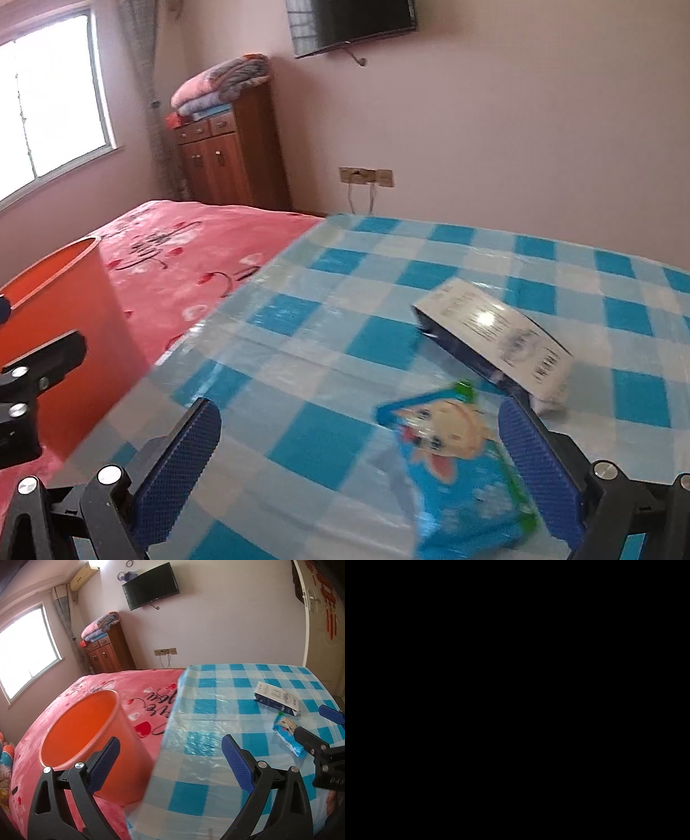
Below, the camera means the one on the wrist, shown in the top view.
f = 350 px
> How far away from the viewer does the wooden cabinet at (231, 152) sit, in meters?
roughly 1.962 meters
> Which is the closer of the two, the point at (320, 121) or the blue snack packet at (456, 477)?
the blue snack packet at (456, 477)
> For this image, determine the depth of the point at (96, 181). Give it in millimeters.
roughly 2111 millimeters
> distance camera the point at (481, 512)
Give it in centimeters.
roughly 13.6 centimeters
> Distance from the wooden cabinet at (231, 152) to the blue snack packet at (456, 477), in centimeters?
roughly 216.0 centimeters
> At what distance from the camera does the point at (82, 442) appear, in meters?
roughly 0.216 meters
